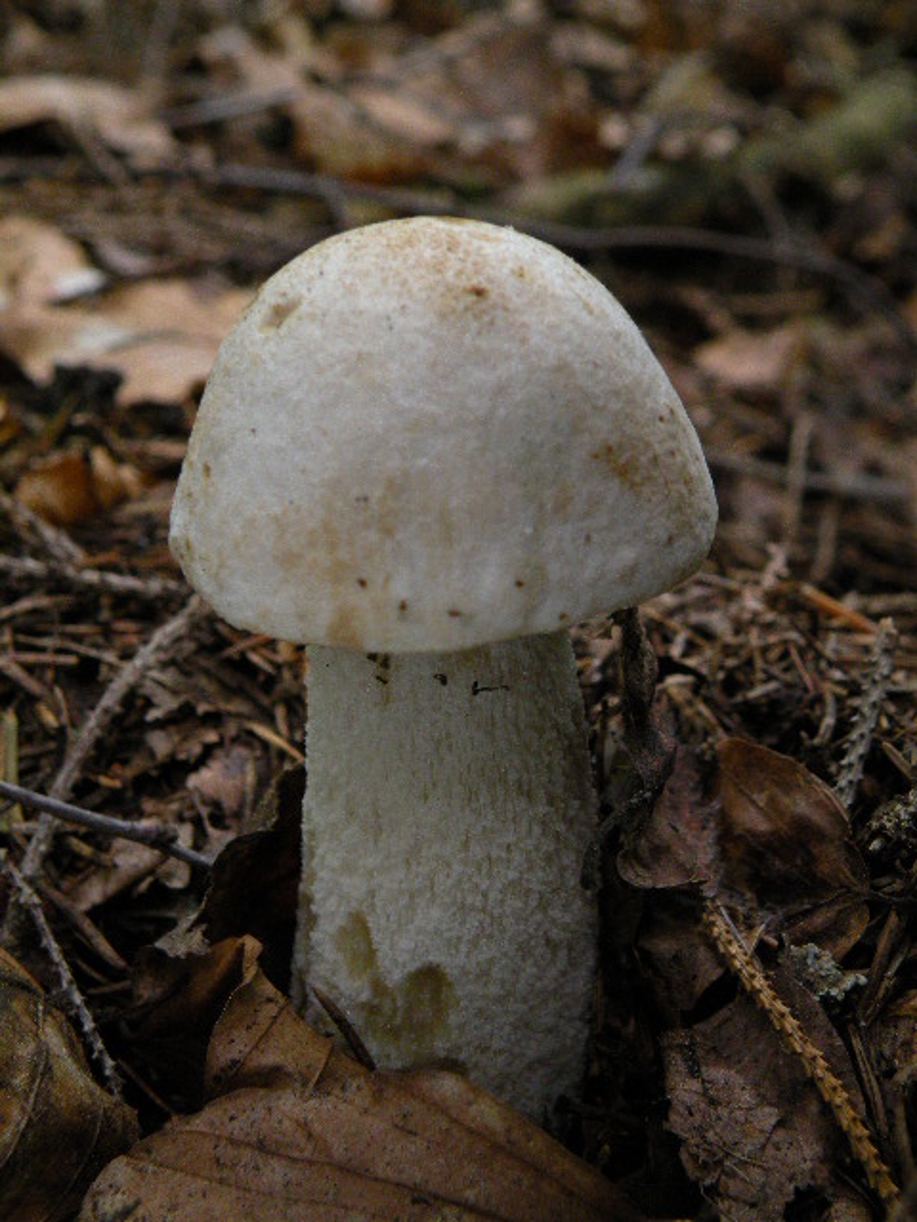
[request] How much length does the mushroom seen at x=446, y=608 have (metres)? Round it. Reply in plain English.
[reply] At full length, the mushroom seen at x=446, y=608 measures close to 0.10 m.
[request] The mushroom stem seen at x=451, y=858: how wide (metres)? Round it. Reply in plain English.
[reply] Edge to edge, the mushroom stem seen at x=451, y=858 spans 0.04 m.
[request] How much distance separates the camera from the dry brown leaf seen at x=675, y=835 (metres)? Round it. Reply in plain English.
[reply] Measured from the camera, the dry brown leaf seen at x=675, y=835 is 0.21 m away.
